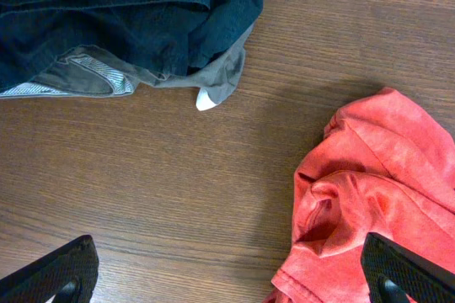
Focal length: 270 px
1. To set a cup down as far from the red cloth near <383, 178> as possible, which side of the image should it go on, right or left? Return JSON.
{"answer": "left"}
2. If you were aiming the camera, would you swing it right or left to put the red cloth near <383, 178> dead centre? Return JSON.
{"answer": "right"}
